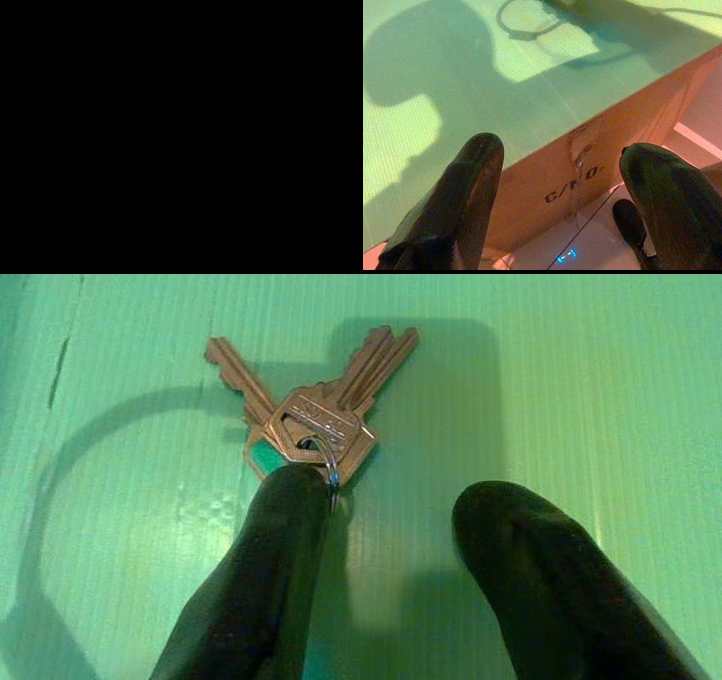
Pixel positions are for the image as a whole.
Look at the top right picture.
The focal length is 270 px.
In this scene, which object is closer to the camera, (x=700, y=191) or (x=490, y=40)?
(x=700, y=191)

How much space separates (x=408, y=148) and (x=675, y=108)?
0.398 metres

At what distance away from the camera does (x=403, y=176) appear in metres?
0.234

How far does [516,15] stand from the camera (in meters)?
0.315

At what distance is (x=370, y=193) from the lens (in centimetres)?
22.9

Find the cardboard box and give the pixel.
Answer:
[611, 165]

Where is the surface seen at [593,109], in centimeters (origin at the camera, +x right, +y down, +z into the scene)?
(5.0, -2.4, 25.7)

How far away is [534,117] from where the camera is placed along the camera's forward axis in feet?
0.834

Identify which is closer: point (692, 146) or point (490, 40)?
point (490, 40)

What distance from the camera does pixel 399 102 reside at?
0.271 metres

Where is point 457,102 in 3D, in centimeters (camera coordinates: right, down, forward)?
(-8.5, -3.2, 26.6)

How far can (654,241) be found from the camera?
0.085 meters

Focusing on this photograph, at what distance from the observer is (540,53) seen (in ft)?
0.946

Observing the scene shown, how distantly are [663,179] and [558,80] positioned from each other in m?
0.207

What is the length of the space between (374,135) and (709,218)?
0.279 metres

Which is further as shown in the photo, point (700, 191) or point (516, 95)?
point (516, 95)

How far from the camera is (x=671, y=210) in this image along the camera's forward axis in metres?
0.072

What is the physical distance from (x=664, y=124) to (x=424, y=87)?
1.360 feet
